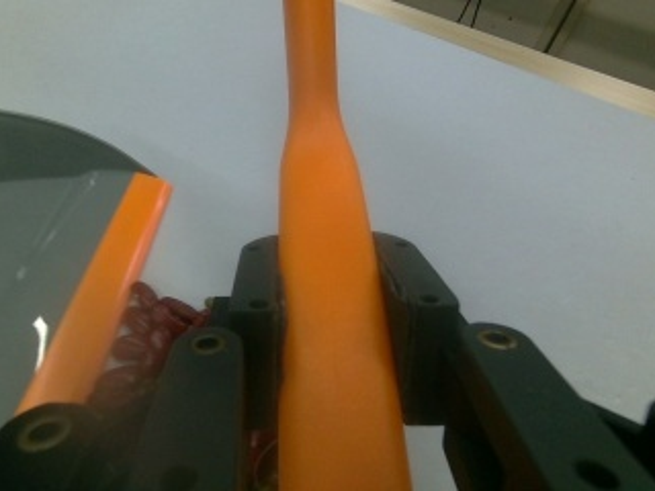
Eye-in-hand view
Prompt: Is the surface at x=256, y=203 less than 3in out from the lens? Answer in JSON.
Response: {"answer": false}

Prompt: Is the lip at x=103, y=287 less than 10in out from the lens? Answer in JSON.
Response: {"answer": true}

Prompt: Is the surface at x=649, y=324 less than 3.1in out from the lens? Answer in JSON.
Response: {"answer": false}

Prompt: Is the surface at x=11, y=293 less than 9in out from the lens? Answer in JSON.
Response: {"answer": true}

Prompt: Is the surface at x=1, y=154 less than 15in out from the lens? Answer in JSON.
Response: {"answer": true}

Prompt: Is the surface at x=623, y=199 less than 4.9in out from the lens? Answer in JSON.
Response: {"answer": false}

